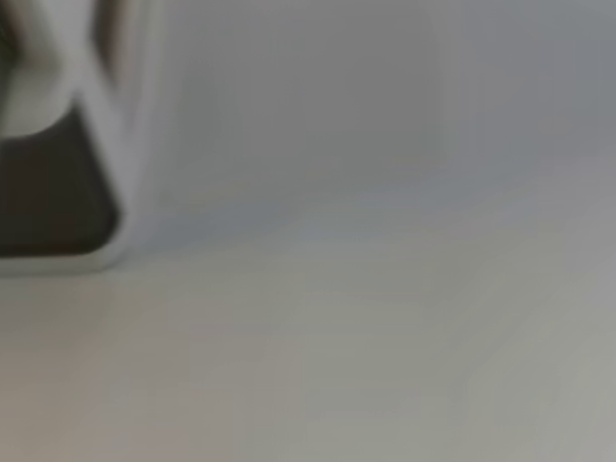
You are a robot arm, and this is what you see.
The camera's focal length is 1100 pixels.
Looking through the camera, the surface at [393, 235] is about 0.479 metres away.
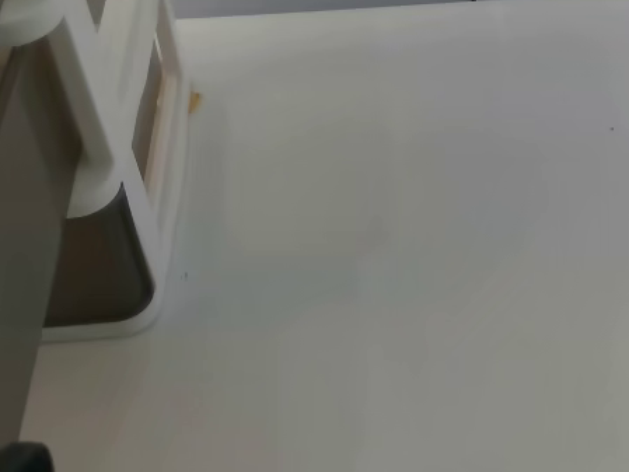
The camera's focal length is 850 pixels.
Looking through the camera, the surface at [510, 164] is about 0.547 metres away.
